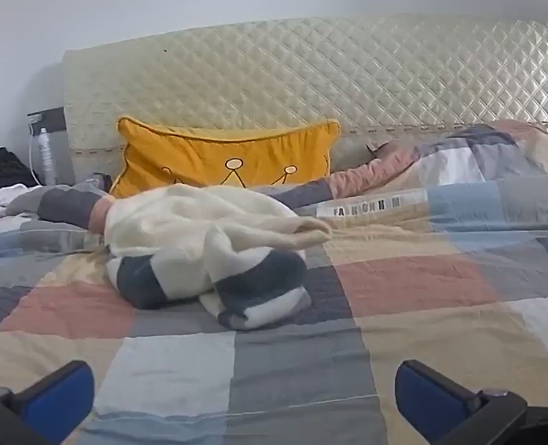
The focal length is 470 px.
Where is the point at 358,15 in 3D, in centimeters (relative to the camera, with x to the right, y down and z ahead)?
(26.7, -64.7, 135.1)

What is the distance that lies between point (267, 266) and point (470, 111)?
104.9 cm

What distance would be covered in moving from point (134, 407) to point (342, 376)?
245 millimetres

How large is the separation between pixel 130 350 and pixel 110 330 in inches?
3.20

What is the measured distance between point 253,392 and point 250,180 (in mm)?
811

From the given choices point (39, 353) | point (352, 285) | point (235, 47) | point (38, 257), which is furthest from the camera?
point (235, 47)

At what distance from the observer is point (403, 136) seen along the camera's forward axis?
1.419 m

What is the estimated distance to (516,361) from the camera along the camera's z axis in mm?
508

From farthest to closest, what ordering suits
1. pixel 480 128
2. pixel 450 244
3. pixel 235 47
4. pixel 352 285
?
pixel 235 47 > pixel 480 128 > pixel 450 244 > pixel 352 285

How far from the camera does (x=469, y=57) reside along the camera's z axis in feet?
4.423

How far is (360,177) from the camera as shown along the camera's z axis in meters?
1.103

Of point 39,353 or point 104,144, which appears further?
point 104,144

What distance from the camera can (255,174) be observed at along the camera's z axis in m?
1.269

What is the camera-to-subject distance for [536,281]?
0.703m

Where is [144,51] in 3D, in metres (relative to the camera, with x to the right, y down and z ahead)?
(-0.411, -0.561, 1.415)

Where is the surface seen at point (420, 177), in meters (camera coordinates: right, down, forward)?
(0.352, -0.110, 1.090)

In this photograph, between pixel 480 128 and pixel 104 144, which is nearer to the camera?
pixel 480 128

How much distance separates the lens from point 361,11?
4.691 ft

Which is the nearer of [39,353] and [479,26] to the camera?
[39,353]

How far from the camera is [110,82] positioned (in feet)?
4.729

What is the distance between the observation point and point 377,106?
140.2cm

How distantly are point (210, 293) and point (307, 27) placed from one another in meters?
0.967

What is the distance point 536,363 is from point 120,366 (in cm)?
53.9
